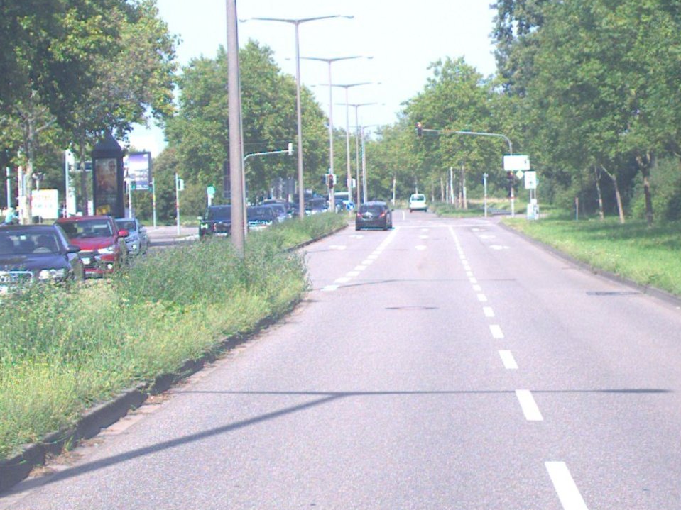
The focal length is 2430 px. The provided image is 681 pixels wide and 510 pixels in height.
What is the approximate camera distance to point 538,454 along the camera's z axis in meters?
15.3

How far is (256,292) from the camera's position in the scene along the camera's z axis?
29977mm

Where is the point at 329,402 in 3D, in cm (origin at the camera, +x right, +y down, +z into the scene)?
(-9, 119, 1975)

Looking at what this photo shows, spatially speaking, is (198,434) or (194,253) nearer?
(198,434)

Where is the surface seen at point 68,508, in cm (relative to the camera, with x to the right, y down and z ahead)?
(-140, 130, 1257)

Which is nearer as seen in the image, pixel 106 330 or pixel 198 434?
pixel 198 434

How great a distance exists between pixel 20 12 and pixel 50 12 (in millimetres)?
1151

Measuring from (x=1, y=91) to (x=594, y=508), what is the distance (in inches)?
2582

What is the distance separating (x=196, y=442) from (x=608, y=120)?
64057 mm

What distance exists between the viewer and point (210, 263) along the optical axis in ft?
100

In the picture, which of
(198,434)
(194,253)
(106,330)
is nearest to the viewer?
(198,434)

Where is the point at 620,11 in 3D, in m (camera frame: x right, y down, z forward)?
(7.64, -6.60, 66.27)

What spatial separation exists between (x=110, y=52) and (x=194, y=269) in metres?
46.4

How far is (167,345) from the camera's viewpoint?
66.3 feet

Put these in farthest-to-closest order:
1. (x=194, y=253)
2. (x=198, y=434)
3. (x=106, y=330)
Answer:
(x=194, y=253), (x=106, y=330), (x=198, y=434)

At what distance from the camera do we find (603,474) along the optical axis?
14.3 metres

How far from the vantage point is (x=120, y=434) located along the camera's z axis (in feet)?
54.4

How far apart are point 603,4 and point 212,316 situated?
139ft

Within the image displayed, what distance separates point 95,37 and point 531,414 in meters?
57.1

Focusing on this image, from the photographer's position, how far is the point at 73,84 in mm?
76003

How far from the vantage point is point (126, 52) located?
2972 inches

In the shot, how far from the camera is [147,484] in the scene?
13.7 metres
